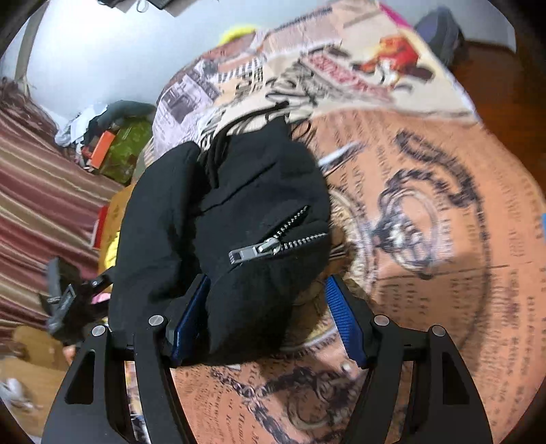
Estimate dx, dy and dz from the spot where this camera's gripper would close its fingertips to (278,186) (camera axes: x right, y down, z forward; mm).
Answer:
(8, -67, 32)

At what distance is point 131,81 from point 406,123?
68.23 inches

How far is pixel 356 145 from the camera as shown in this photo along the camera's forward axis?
141 mm

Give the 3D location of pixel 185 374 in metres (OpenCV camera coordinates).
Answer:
(-0.085, 0.156, 0.169)

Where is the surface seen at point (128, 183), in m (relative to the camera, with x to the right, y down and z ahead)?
(-1.203, -0.374, 1.519)

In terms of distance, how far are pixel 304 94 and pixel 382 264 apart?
0.26 m

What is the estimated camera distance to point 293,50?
0.34 m

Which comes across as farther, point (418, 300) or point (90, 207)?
point (90, 207)

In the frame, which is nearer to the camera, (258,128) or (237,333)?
(237,333)

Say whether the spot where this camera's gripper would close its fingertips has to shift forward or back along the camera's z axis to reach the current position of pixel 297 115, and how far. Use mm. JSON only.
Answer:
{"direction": "forward", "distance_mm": 65}

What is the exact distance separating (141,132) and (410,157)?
1.79 metres

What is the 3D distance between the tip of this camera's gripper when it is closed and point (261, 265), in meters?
0.02

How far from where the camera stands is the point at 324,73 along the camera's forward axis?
0.925 feet

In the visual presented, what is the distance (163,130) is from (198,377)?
1.822 ft

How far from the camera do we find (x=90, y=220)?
1324 mm

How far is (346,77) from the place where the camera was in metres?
0.26

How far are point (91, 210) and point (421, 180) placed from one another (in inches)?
79.59

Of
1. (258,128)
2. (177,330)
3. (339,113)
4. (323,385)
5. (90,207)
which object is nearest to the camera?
(177,330)

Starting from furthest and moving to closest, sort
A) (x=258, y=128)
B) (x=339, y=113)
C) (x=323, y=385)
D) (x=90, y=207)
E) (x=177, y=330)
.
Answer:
(x=90, y=207), (x=258, y=128), (x=339, y=113), (x=323, y=385), (x=177, y=330)

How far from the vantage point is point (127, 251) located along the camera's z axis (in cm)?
17.0

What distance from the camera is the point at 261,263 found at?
111 millimetres

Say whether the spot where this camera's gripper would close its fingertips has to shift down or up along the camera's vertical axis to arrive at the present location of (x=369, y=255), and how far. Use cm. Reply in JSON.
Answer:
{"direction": "up", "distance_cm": 1.9}

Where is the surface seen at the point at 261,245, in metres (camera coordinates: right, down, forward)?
(-0.002, 0.010, 0.114)

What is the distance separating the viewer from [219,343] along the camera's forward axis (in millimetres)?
94

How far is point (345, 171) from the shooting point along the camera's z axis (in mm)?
139

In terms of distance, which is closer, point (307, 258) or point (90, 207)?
point (307, 258)

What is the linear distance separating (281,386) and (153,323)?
8.9cm
